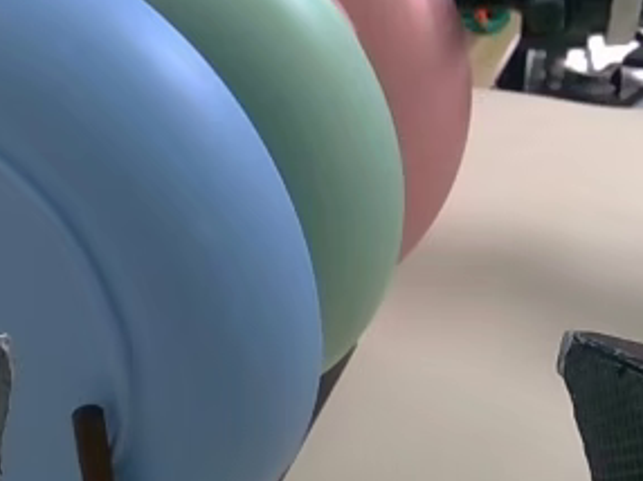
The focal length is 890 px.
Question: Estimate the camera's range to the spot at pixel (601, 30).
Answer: About 14.9 inches from the camera.

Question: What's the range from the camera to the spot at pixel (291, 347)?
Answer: 7.7 inches.

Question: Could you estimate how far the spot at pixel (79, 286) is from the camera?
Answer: It's 7.1 inches away.

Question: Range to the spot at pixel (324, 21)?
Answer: Depth: 9.1 inches.

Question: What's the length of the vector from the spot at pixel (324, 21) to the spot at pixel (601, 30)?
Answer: That's roughly 7.4 inches.

